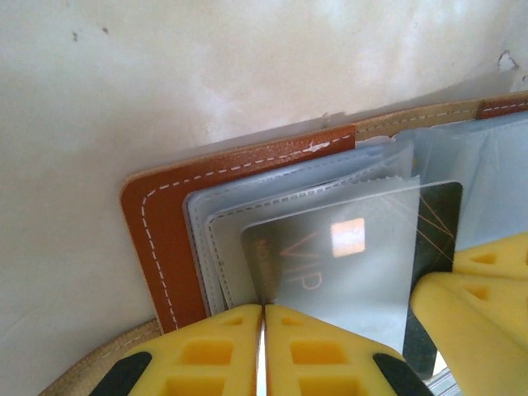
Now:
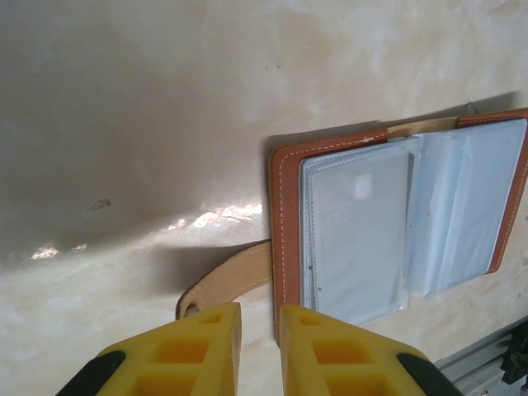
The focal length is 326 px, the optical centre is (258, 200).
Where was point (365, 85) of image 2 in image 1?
[313, 45]
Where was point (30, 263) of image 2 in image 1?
out of view
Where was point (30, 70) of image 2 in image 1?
out of view
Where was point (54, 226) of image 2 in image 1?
out of view
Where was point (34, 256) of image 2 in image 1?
out of view
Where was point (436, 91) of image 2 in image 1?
[447, 41]
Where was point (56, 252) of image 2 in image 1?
out of view
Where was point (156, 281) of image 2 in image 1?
out of view
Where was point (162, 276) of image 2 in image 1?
out of view
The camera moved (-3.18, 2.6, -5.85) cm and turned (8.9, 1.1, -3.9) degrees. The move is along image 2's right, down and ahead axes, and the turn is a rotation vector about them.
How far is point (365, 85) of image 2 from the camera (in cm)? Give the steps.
Same point in image 1: (313, 45)
Lens distortion: small
Without the rotation = (313, 45) rotated by (-8.9, -1.1, 3.9) degrees = (312, 107)
Shift in x = 312 - 365 = -53 px
Pixels from centre = 312 - 258 = 54 px
Depth = (focal length * move right - pixels from centre * move ahead) / shift = (326 * (-3.18) - 54 * (-5.85)) / (-53) = (-1036.68 - (-315.9)) / (-53) = -720.78 / (-53) = 13.6 cm
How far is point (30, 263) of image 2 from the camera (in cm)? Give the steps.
Same point in image 1: out of view, so can't triangulate
Depth by eye ~ 10.3 cm
